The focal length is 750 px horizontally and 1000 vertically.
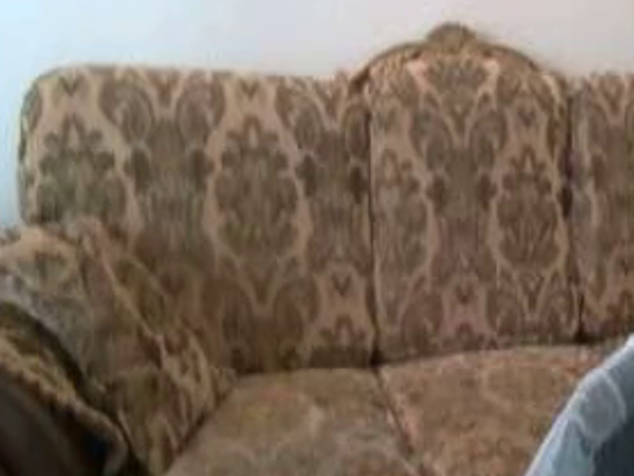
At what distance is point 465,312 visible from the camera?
179.8 centimetres

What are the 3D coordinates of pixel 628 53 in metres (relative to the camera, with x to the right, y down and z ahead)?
(0.933, -0.427, 2.154)

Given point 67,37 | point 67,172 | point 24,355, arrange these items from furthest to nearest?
point 67,37 > point 67,172 > point 24,355

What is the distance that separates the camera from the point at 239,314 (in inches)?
69.05

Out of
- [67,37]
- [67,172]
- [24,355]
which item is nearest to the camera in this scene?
[24,355]

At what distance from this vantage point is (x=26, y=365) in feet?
4.134

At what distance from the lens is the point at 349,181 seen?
181.7 centimetres

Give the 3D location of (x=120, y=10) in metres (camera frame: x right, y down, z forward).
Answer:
(-0.464, -0.414, 2.036)

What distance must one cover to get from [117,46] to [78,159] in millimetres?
371

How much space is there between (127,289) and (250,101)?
49.9 centimetres

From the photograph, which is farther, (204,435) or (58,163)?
(58,163)

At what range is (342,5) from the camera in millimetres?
2080

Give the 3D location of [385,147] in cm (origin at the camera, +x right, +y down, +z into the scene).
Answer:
(17.1, -16.5, 183.9)

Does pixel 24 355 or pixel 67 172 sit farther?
pixel 67 172

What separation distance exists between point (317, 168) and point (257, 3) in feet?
1.454

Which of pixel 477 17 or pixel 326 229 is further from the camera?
pixel 477 17

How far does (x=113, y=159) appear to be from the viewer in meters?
1.758

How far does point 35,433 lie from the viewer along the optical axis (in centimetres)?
122.4

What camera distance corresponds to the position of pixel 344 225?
1.804 m

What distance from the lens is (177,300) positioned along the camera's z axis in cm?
174.3

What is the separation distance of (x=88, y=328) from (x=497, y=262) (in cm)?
94.4

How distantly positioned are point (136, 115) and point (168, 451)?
649mm

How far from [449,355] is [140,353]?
73.8 cm
